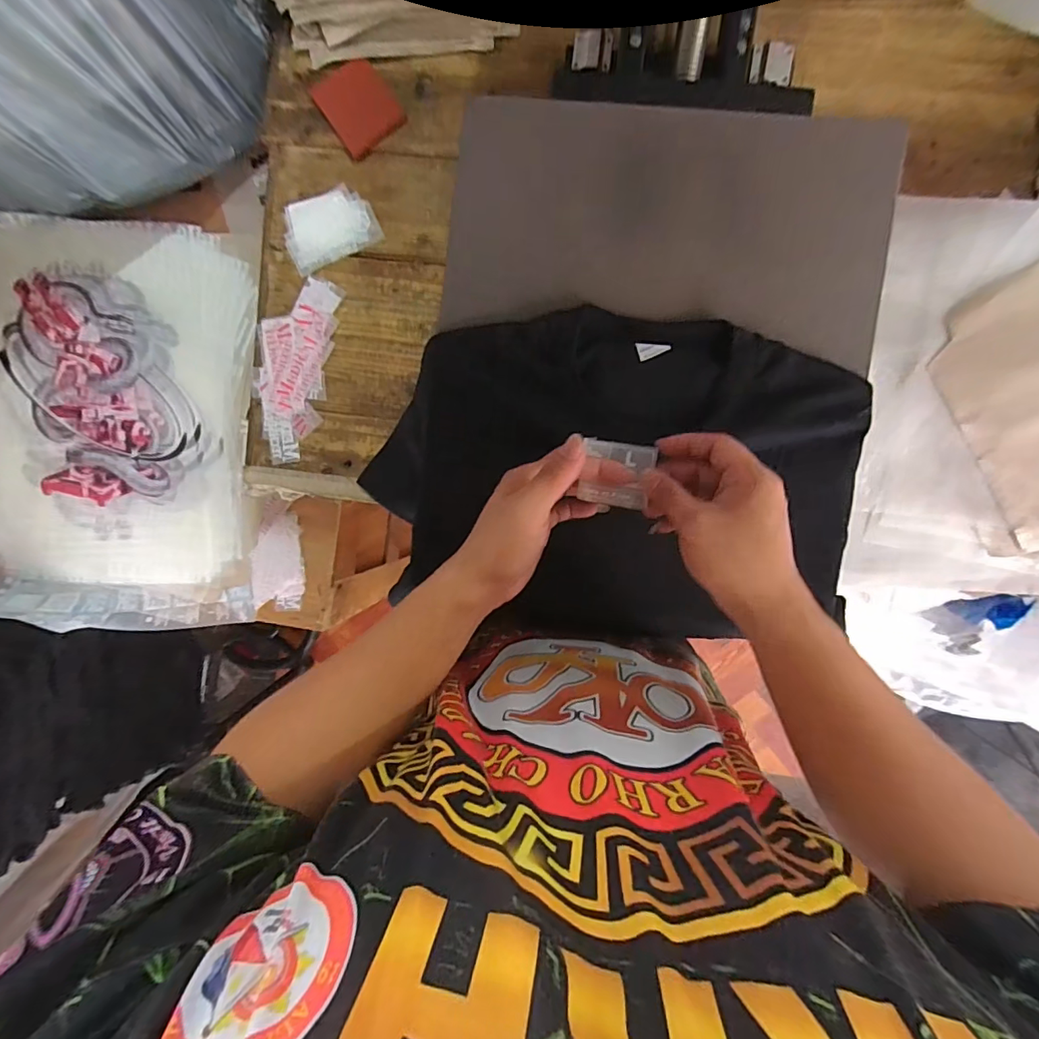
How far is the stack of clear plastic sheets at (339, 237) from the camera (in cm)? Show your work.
Edge pixels: (285, 246), (371, 206)
True size ≈ 11.2 cm
Apparent size = sqrt((371 - 285)^2 + (246 - 206)^2) = 95 px
Focal length ≈ 490 px
Distance = focal length * true size / apparent size = 490 * 11.2 / 95 = 57.8 cm
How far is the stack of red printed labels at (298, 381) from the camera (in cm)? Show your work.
Edge pixels: (309, 277), (273, 463)
True size ≈ 23.3 cm
Apparent size = sqrt((309 - 273)^2 + (463 - 277)^2) = 189 px
Distance = focal length * true size / apparent size = 490 * 23.3 / 189 = 60.4 cm
